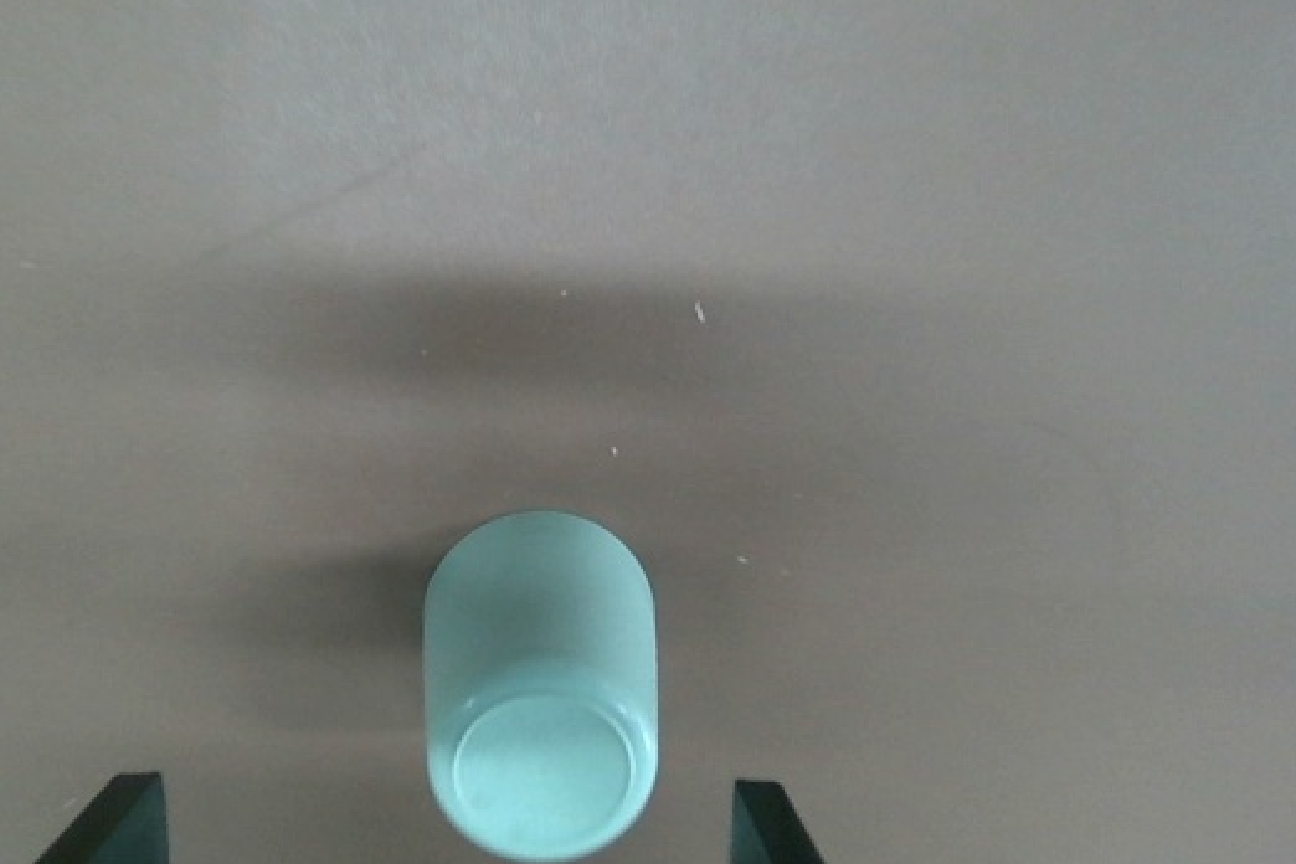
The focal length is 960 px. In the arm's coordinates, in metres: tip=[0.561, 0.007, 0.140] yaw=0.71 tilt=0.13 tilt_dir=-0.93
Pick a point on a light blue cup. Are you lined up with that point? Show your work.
Light blue cup: at (542, 686)
Going straight down, the gripper lands at: (484, 555)
Offset right in the image ≈ 0.016 m
Offset up in the image ≈ -0.011 m
Image right, in the arm's axes = (cos(yaw), sin(yaw)) = (cos(0.71), sin(0.71)) = (0.758, 0.652)
Image up, in the arm's axes = (-sin(yaw), cos(yaw)) = (-0.652, 0.758)
Move = offset right · image right + offset up · image up = 0.016 · (0.758, 0.652) + (-0.011) · (-0.652, 0.758) = (0.019, 0.002) m
New position = tip + move = (0.561, 0.007) + (0.019, 0.002) = (0.580, 0.009) m
Distance to move = √(0.019² + 0.002²) = 0.019 m
Lined up (within 0.02 m)? 0.019 < 0.02, so yes
